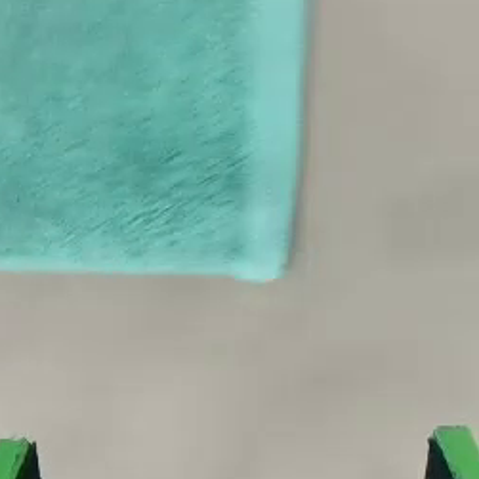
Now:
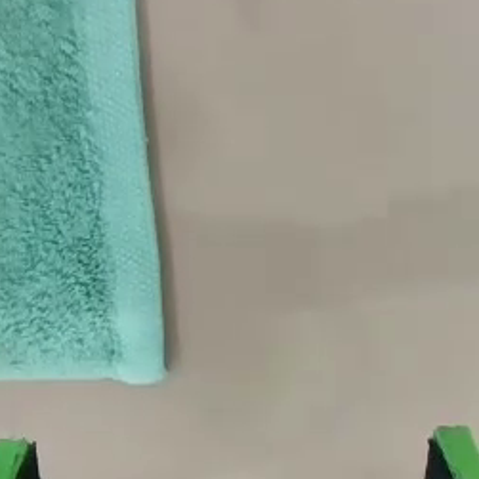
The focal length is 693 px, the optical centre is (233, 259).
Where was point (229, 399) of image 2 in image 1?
[341, 301]
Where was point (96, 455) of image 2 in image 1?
[200, 352]
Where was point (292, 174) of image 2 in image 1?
[431, 93]
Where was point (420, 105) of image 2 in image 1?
out of view
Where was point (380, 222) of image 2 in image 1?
out of view
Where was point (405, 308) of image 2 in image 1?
out of view
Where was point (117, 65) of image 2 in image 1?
out of view
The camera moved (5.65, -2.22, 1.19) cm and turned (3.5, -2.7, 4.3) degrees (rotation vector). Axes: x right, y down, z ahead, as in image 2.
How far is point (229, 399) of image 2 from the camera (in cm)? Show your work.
Same point in image 1: (341, 301)
Lens distortion: small
With the camera's turn undone = (341, 301) rotated by (-3.5, 2.7, -4.3) degrees = (380, 335)
Parallax in x = 380 − 229 = 151 px
Pixels from centre = 380 − 233 = 147 px
Depth = (focal length × move right − pixels from centre × move ahead) / parallax = (693 × 5.65 − 147 × 1.19) / 151 = (3915.45 − 174.93) / 151 = 3740.52 / 151 = 24.8 cm
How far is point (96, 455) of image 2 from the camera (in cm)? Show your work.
Same point in image 1: (200, 352)
Lens distortion: too large to triangulate
Depth ≈ 25.9 cm
